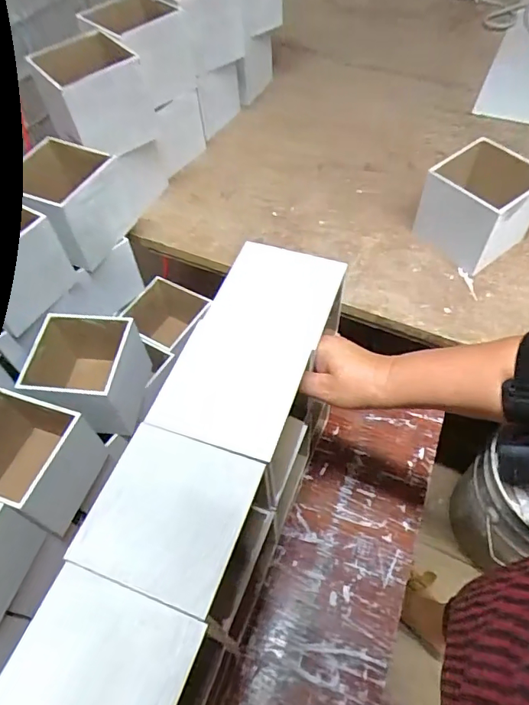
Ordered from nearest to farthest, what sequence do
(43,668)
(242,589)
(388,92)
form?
(43,668) → (242,589) → (388,92)

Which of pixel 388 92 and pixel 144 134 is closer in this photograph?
pixel 144 134

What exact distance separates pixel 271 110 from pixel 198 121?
168 mm

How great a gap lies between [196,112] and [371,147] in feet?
0.992

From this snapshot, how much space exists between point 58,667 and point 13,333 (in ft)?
1.385

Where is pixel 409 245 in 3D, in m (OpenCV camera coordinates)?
(0.209, -0.154, 0.692)

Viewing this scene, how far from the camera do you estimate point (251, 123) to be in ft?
2.907

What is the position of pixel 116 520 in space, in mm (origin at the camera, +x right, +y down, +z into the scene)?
(-105, 119, 340)

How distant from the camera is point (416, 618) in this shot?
943 mm

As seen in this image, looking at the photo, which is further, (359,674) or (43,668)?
(359,674)

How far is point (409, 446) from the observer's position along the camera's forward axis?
2.377ft

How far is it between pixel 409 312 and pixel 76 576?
485mm

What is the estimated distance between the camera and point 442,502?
3.817 feet

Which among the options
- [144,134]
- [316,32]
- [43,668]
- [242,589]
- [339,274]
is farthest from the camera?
[316,32]

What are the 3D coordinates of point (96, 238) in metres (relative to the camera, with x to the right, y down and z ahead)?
(-0.222, -0.151, 0.634)

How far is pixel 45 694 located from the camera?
0.290 m

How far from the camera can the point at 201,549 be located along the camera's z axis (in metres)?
0.330

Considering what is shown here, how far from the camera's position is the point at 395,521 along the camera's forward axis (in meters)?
0.658

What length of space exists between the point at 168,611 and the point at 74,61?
0.678m

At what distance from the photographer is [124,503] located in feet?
1.135

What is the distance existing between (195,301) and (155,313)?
3.80 inches

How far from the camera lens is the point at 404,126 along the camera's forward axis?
84.3 cm

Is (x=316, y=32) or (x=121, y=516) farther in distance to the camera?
(x=316, y=32)
